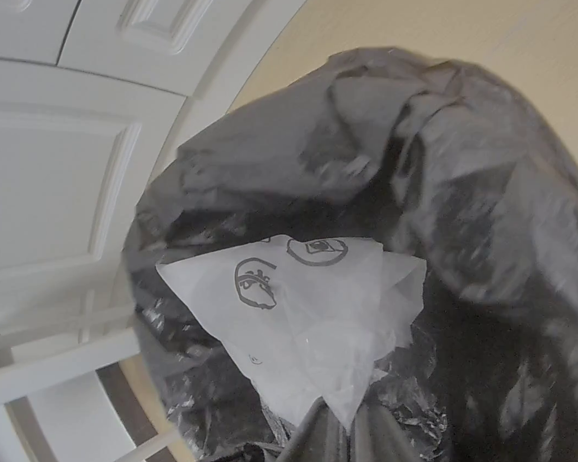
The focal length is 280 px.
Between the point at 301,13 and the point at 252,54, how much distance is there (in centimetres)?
9.3

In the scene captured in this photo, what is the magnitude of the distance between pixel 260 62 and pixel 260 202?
1.282 feet

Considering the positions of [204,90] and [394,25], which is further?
[204,90]

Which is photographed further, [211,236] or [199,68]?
[199,68]

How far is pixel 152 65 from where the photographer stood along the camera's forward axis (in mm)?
309

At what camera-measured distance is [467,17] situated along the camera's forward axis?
0.227m

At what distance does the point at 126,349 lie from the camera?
266mm

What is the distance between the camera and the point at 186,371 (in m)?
0.145

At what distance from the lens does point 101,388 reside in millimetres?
825

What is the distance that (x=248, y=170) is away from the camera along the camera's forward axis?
95mm

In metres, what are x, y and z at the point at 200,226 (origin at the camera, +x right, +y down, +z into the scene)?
(-0.035, -0.002, 0.113)

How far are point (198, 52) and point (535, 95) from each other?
389 millimetres

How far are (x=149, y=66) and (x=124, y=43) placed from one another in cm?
4.4

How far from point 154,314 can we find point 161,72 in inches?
12.41

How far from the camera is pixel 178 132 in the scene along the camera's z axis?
0.424 m

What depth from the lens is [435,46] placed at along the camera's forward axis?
0.834ft

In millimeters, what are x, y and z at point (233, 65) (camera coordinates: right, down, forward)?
(-87, -237, 381)

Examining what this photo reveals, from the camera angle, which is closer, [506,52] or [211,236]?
[211,236]

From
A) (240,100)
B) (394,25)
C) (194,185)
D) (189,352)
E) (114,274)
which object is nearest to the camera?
(194,185)

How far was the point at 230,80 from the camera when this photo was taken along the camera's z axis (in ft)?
1.319

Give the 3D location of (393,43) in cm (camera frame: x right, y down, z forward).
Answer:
(11.3, -22.3, 28.3)

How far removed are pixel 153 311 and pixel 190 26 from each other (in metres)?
0.326

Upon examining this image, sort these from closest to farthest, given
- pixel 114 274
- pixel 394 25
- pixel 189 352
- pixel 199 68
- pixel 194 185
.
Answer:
pixel 194 185 < pixel 189 352 < pixel 394 25 < pixel 199 68 < pixel 114 274
